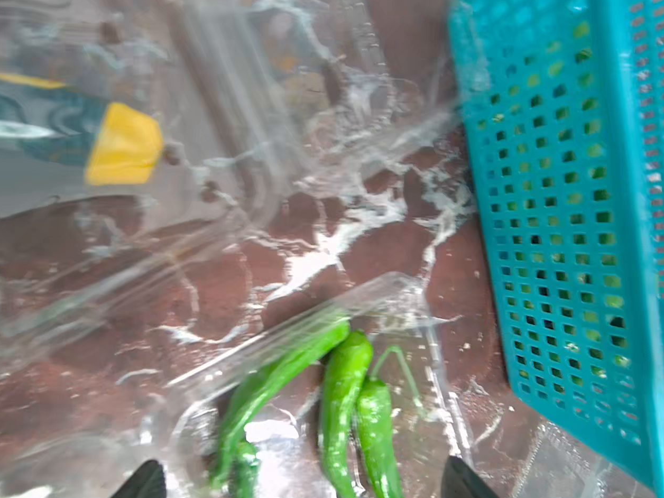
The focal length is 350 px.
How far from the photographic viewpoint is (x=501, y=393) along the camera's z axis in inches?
11.38

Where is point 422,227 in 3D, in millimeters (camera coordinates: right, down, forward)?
(60, -13, 249)

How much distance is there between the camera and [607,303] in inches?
8.21

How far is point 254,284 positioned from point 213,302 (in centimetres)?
2.3

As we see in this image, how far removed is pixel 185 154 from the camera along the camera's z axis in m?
0.170

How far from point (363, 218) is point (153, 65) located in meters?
0.135

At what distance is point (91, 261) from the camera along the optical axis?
0.480ft

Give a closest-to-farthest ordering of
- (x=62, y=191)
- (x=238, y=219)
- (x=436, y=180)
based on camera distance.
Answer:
(x=62, y=191)
(x=238, y=219)
(x=436, y=180)

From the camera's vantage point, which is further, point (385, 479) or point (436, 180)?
point (436, 180)

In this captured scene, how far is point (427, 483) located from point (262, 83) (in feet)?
0.859

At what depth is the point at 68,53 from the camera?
0.147 metres

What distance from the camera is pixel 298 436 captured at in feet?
0.638

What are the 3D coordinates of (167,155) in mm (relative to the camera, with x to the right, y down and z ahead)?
(-79, -41, 165)

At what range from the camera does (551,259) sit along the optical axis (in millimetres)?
232

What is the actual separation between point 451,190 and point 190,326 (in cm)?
19.8

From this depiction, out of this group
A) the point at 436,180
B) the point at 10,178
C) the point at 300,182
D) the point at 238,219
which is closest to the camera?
the point at 10,178

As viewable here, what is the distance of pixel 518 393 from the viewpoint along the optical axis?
0.279 metres

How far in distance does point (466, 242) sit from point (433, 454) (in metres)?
0.144

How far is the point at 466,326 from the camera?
0.269 m

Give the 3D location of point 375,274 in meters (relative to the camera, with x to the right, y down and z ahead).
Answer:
(0.026, 0.016, 0.227)

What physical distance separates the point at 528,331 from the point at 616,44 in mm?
163

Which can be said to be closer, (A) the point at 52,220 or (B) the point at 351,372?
(A) the point at 52,220

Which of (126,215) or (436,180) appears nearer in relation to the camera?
(126,215)
